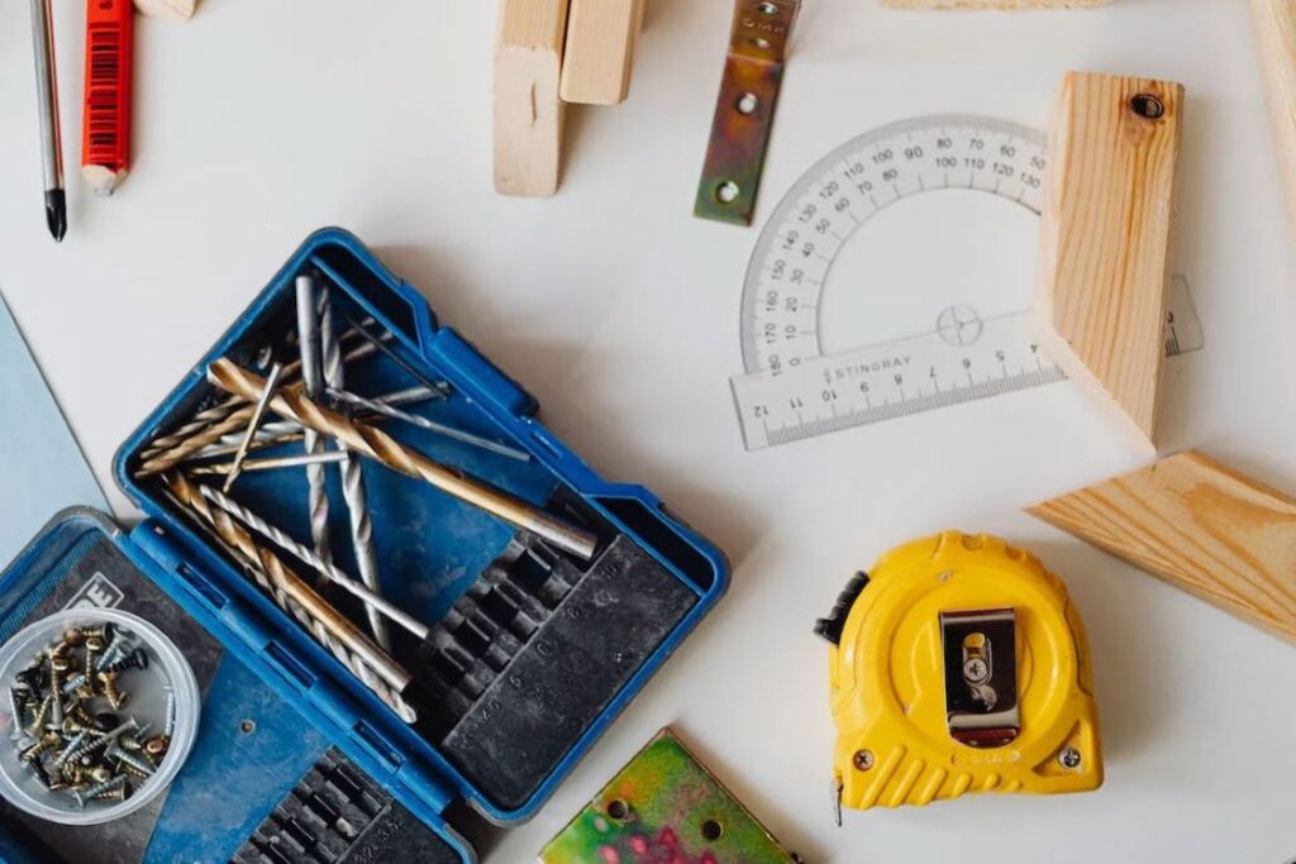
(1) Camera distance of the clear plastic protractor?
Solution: 596mm.
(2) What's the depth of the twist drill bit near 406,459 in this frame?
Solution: 578mm.
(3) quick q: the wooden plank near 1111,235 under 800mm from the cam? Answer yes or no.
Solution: Yes.
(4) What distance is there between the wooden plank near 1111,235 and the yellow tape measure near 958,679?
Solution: 128mm.
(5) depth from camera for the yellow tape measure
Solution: 565mm.
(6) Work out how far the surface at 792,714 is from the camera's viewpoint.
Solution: 593mm.
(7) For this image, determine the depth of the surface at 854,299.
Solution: 596mm.
